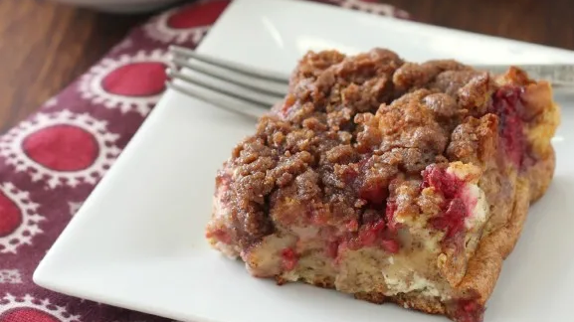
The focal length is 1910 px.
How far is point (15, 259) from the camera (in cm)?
49.4
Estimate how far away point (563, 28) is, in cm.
56.9
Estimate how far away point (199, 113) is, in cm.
51.9
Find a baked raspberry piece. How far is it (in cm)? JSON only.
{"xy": [390, 181], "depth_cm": 46.2}
